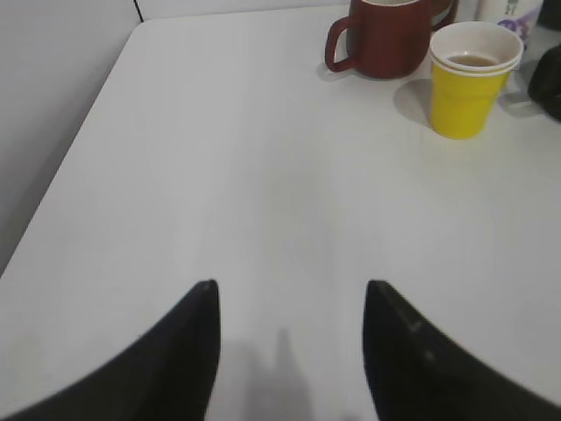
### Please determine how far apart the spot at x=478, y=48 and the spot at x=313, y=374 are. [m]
0.304 m

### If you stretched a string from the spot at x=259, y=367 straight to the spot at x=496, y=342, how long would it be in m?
0.153 m

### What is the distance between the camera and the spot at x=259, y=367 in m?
0.282 m

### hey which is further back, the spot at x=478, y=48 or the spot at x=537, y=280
the spot at x=478, y=48

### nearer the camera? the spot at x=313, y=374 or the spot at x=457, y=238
the spot at x=313, y=374

